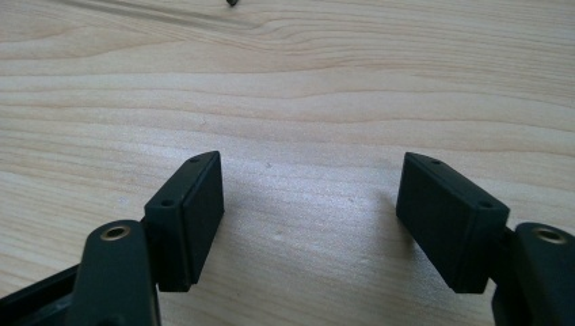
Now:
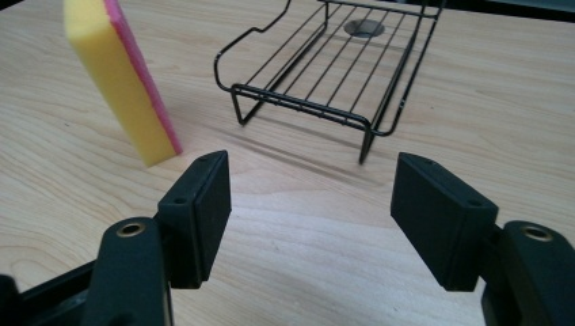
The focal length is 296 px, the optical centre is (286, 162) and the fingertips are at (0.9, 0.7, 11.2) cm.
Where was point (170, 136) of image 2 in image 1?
out of view
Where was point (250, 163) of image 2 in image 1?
[72, 22]
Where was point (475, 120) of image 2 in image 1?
out of view
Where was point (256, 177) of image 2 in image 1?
[81, 37]
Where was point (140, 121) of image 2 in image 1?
out of view
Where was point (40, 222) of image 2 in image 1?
out of view
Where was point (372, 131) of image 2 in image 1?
out of view
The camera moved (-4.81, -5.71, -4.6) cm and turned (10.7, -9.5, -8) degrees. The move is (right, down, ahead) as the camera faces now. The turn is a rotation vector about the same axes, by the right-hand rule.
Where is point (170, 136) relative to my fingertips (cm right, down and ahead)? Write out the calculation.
In image 1: out of view, so can't triangulate
Depth by eye ≈ 22.4 cm
Right of the camera = (x - centre x) * depth / focal length = (170 - 286) * 22.4 / 296 = -8.8 cm
Down from the camera = (y - centre y) * depth / focal length = (136 - 162) * 22.4 / 296 = -2.0 cm
Offset = (right, down, depth) - fingertips = (-8.8, -2.0, 22.4) - (0.9, 0.7, 11.2) = (-9.7, -2.7, 11.2) cm
Is that point where the fingertips would close? no
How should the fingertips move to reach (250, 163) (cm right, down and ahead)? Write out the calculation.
In image 1: (72, 22)
Lens distortion: small
Corrected for the turn = (72, 22) rotated by (-10.7, 9.5, 8) degrees = (165, 73)
Shift in y = 73 - 163 = -90 px
Pixels from centre = 73 - 162 = -89 px
Depth = (focal length * move down - pixels from centre * move ahead) / shift = (296 * (-5.71) - (-89) * (-4.6)) / (-90) = (-1690.16 - 409.4) / (-90) = -2099.56 / (-90) = 23.3 cm
Right of the camera = (x - centre x) * depth / focal length = (250 - 286) * 23.3 / 296 = -2.8 cm
Down from the camera = (y - centre y) * depth / focal length = (163 - 162) * 23.3 / 296 = 0.1 cm
Offset = (right, down, depth) - fingertips = (-2.8, 0.1, 23.3) - (0.9, 0.7, 11.2) = (-3.7, -0.6, 12.1) cm
Is that point where the fingertips would close? no
